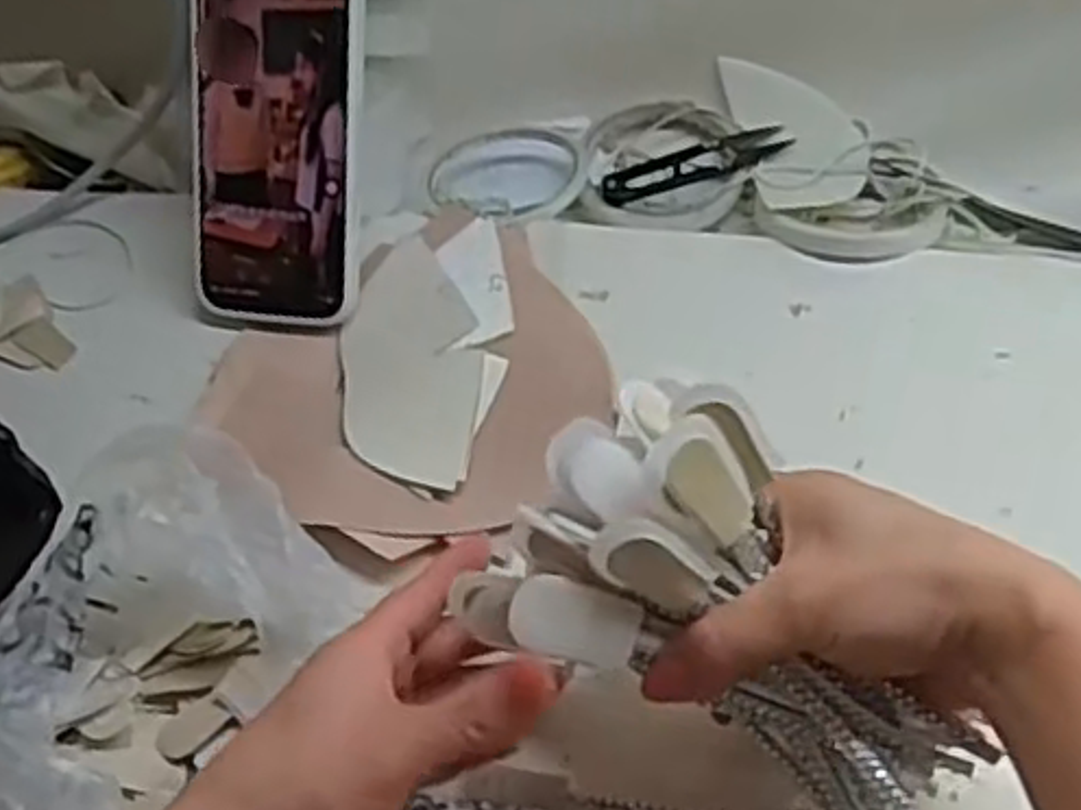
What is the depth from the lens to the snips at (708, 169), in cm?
65.1
